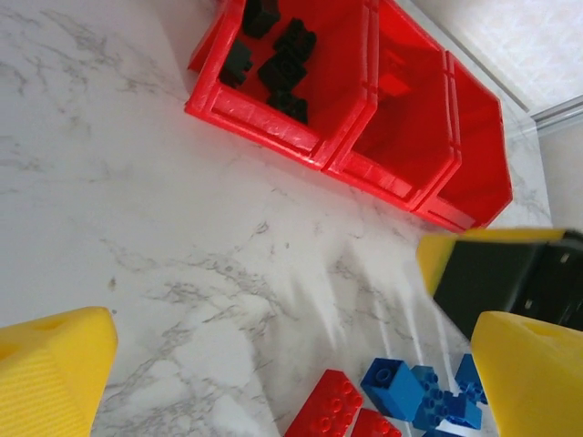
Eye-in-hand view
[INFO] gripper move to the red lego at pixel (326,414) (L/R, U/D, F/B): 0.024 m to the right, 0.179 m down, 0.085 m forward
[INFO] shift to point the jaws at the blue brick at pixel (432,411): 0.129 m to the right, 0.247 m down
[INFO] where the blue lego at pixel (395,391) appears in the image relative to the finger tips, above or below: below
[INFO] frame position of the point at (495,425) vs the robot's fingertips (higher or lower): lower
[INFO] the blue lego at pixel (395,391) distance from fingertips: 0.240 m
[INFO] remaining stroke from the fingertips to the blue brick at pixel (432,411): 0.130 m
